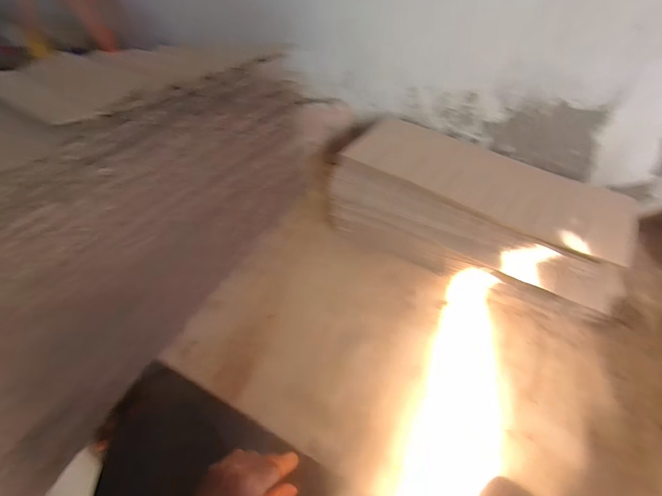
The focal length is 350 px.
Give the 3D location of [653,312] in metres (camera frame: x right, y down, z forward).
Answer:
(0.595, 0.119, 0.645)

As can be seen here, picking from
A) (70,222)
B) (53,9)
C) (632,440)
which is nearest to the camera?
(70,222)

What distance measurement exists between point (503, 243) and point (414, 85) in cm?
45.9

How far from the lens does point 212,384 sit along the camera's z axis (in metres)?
0.544

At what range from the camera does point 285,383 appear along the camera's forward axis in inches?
21.90

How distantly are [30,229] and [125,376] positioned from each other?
10.18 inches

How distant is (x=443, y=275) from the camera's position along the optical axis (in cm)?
65.9

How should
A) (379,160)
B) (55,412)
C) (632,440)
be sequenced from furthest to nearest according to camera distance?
(379,160)
(632,440)
(55,412)

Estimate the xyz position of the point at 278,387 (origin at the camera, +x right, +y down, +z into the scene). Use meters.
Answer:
(-0.082, 0.220, 0.553)

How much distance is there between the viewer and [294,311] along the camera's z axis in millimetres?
632

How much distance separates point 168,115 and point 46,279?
0.232 meters

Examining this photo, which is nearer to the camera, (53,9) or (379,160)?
(379,160)

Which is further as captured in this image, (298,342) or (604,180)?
(604,180)

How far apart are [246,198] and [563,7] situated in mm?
672

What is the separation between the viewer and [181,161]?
0.468 meters

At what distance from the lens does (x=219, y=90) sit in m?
0.465

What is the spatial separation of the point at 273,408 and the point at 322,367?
0.096 m

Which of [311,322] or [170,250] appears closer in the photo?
[170,250]

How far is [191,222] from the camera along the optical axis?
0.526 metres

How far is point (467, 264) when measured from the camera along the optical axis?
2.143ft

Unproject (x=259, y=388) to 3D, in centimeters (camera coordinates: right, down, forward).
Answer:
(-11.2, 22.0, 55.0)

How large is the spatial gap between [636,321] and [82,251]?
34.17 inches

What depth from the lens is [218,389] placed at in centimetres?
54.0
